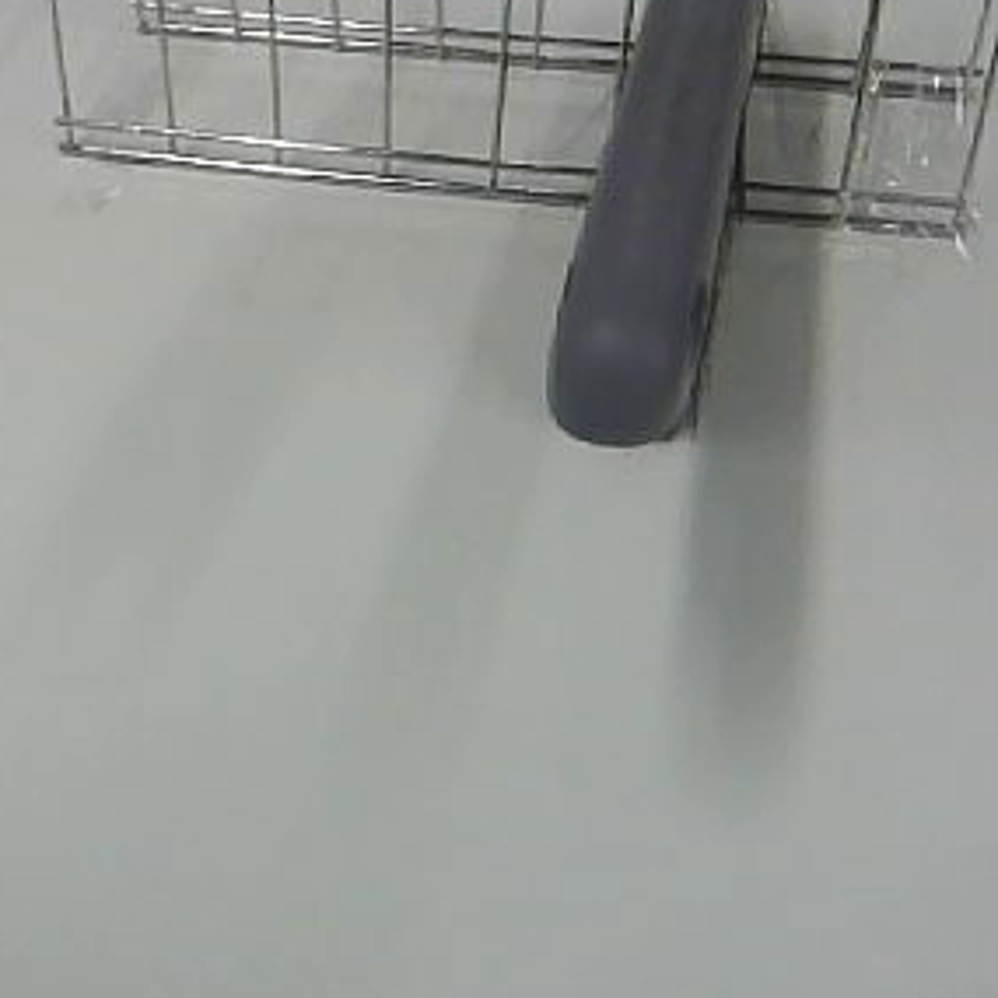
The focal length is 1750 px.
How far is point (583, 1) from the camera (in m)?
0.645
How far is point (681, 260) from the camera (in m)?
0.335
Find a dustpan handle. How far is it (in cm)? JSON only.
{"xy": [639, 288], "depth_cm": 32.7}
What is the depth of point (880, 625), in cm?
44.9
